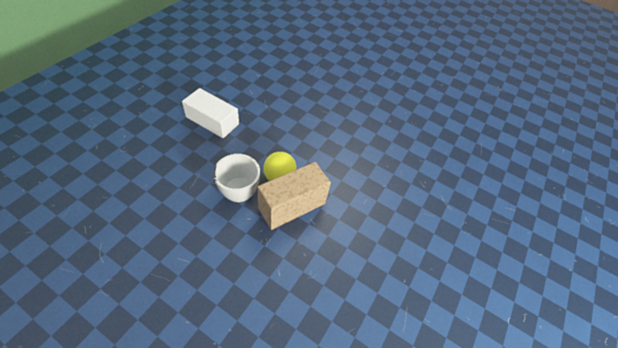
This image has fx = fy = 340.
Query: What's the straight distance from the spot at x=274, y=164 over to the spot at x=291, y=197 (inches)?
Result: 2 in.
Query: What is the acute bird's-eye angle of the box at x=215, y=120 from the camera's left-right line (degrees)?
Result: 32 degrees.
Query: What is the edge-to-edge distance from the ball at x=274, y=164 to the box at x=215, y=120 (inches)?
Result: 3 in.
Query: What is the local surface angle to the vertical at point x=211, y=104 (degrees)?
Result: 90 degrees.
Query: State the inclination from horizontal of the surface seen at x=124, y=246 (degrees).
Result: 0 degrees.
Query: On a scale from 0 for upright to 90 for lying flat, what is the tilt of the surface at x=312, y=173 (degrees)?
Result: 90 degrees.
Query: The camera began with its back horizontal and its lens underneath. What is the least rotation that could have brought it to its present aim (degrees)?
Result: 36 degrees.
